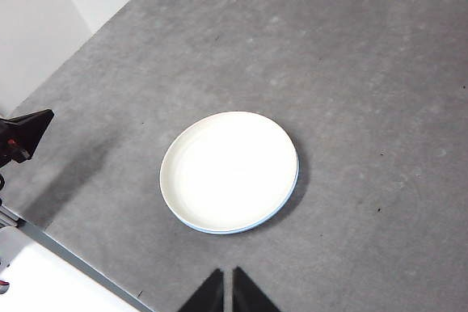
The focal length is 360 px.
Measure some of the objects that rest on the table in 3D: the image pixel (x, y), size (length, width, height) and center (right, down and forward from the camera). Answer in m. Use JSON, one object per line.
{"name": "white plate", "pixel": [230, 172], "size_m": [0.202, 0.194, 0.025], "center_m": [-0.010, 0.022, 0.540]}

